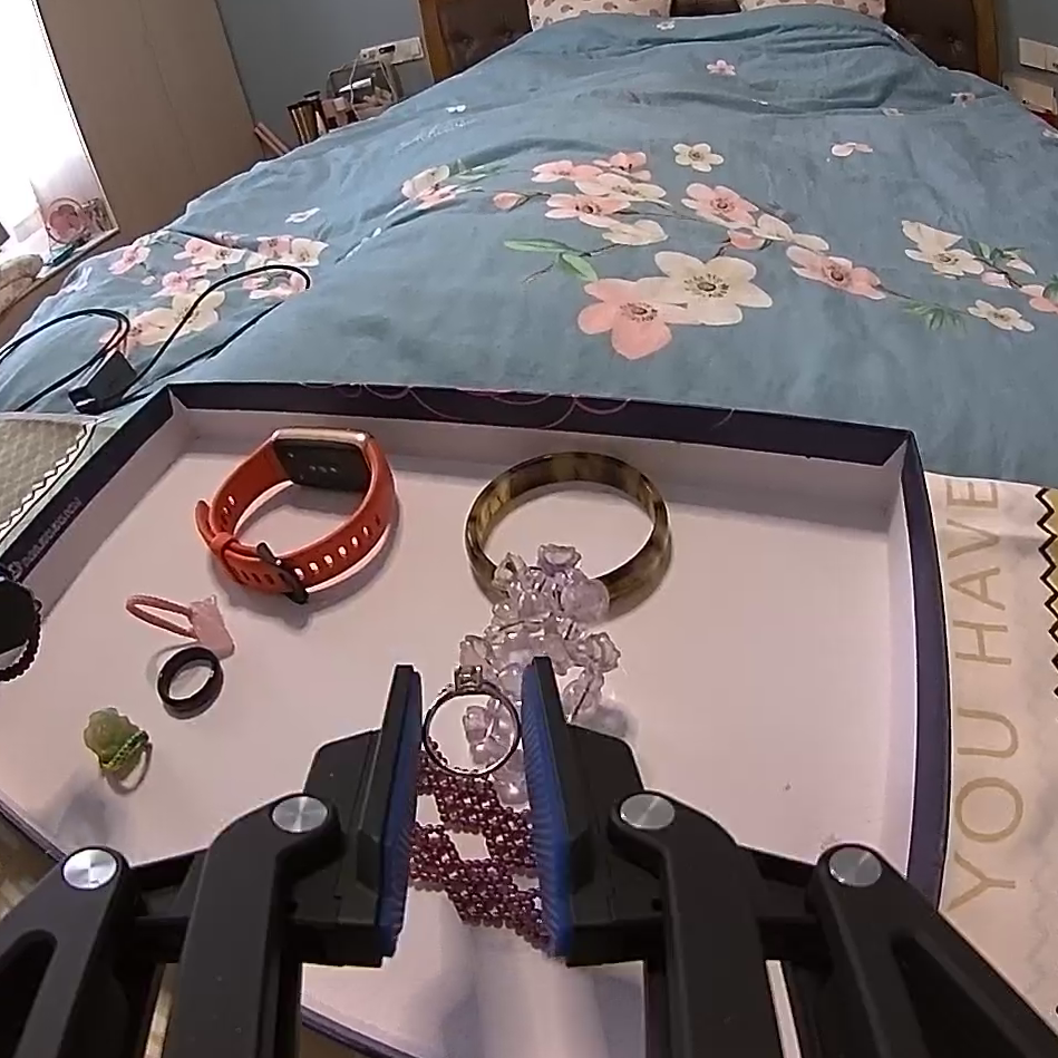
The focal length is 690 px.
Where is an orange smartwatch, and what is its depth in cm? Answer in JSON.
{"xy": [298, 457], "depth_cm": 24.5}
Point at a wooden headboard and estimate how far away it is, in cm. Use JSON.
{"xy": [459, 30], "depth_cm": 181.3}
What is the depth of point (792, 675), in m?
0.16
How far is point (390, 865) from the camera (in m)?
0.08
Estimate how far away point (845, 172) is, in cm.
68.7
